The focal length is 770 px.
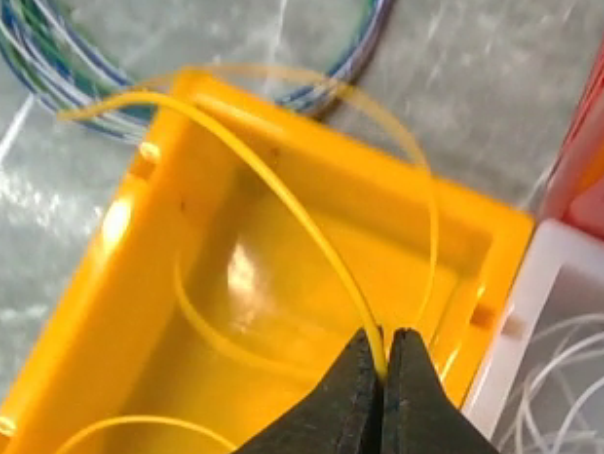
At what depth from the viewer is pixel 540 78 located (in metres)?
0.317

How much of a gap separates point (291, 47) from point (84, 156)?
0.095m

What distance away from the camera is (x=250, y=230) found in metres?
0.312

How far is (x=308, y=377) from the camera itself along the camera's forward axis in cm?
29.9

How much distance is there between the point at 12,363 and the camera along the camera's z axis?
12.21 inches

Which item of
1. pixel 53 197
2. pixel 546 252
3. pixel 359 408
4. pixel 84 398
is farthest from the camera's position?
pixel 53 197

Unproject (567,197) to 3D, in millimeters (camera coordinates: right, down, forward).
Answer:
(79, -9, 219)

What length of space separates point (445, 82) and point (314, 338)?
119 mm

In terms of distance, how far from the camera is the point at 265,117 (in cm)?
24.2

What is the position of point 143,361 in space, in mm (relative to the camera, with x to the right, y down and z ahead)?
(-59, 51, 298)

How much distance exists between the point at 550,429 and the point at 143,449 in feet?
0.512

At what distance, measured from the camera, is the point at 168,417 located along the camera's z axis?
300mm

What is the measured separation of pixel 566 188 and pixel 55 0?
230 mm

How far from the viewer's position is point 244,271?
30.9 cm

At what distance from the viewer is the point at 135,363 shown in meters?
0.289

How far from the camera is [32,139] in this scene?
32.8 cm

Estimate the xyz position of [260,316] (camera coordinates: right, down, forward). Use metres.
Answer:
(-0.016, 0.035, 0.305)

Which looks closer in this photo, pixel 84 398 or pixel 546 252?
pixel 546 252

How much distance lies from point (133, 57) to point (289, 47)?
0.210ft

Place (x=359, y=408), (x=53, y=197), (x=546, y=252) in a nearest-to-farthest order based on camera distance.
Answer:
1. (x=359, y=408)
2. (x=546, y=252)
3. (x=53, y=197)

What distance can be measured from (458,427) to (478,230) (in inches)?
5.75

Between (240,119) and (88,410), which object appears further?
(88,410)

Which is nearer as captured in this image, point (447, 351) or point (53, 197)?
point (447, 351)
